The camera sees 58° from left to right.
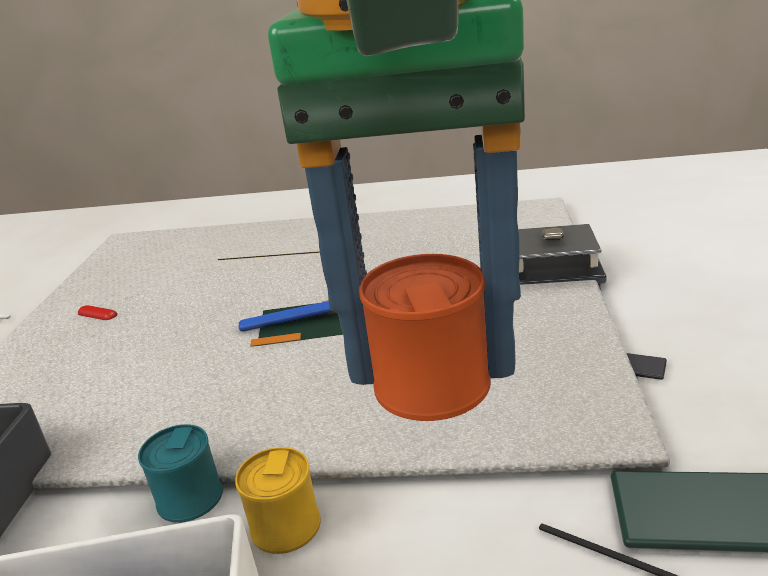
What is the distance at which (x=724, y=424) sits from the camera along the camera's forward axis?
527 mm

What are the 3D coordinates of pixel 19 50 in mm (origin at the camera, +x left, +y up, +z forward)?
(1261, 822, 2417)

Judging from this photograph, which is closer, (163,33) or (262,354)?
(262,354)

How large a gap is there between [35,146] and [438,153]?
1485 mm

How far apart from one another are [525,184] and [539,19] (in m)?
1.447

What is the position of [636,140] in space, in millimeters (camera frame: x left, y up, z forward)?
(-869, 507, 2404)

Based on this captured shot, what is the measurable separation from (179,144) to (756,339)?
226.9 centimetres

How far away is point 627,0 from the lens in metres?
2.198

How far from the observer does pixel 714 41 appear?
223.6cm

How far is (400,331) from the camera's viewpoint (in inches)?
10.22

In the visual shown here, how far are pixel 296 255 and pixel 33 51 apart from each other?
205.5 cm

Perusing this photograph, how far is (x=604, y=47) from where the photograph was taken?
2.269m

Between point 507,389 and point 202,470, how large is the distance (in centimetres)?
24.9

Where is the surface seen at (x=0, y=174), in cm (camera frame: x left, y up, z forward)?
(145.2, 43.0, 264.6)

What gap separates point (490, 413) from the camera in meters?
0.553

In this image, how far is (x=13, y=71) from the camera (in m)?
2.454

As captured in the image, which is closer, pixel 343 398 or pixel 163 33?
pixel 343 398

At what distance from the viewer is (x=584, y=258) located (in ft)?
2.491

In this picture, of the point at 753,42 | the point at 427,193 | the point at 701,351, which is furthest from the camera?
the point at 753,42

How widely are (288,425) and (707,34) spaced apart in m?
2.196

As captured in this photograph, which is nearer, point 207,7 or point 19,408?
point 19,408

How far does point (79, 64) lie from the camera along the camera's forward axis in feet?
7.955

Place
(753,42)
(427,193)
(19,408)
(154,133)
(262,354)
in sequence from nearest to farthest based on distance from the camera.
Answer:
(19,408) < (262,354) < (427,193) < (753,42) < (154,133)
